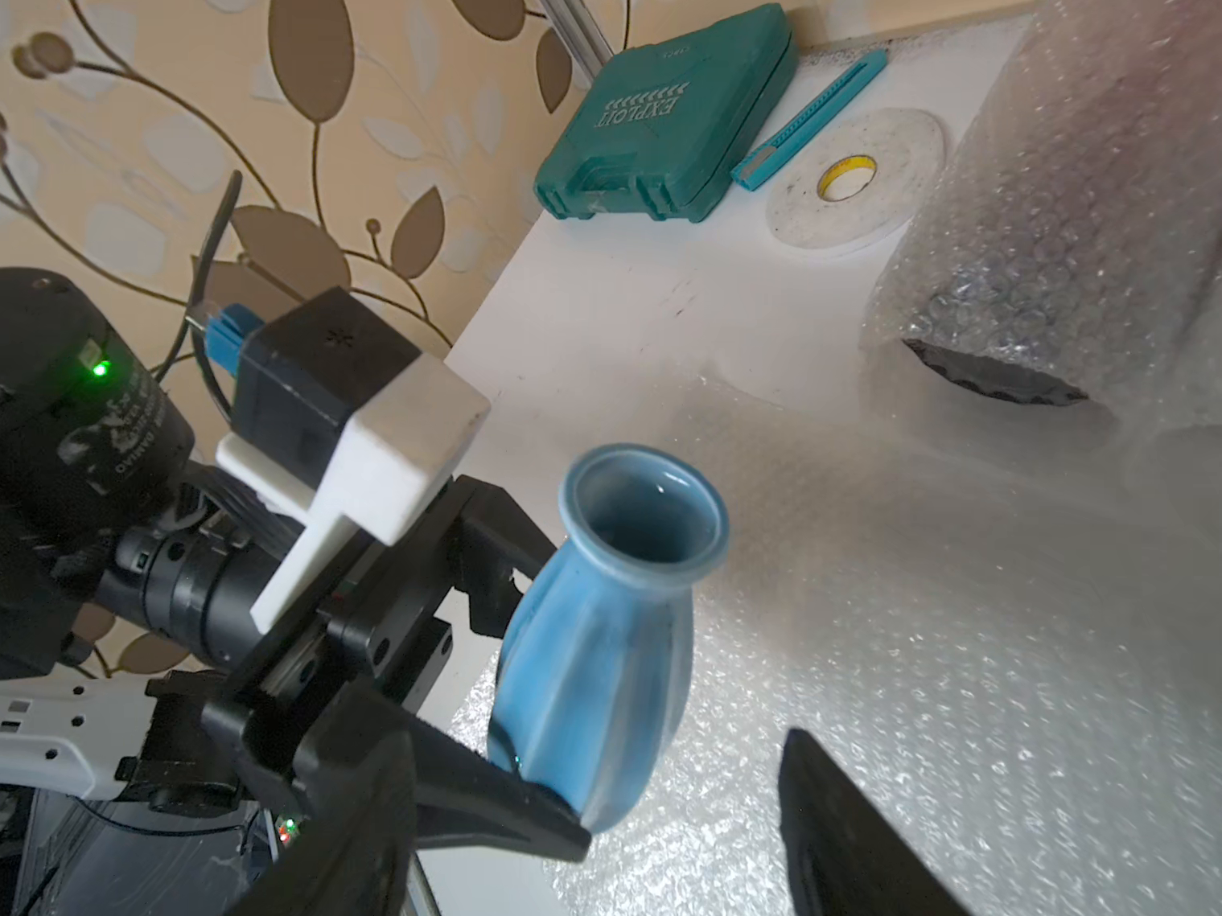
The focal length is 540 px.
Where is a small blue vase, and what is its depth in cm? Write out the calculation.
Pixel: (599, 635)
Endpoints: (550, 789), (675, 459)
Size in pixels = √((675 − 550)² + (789 − 459)²) = 353 px
Real size ≈ 8.7 cm
Depth = focal length × real size / size in pixels = 540 × 8.7 / 353 = 13.3 cm
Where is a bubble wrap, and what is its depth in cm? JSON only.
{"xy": [1034, 669], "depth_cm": 22.7}
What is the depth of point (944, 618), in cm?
25.3
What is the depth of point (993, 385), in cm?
27.1
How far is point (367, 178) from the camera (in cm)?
63.1
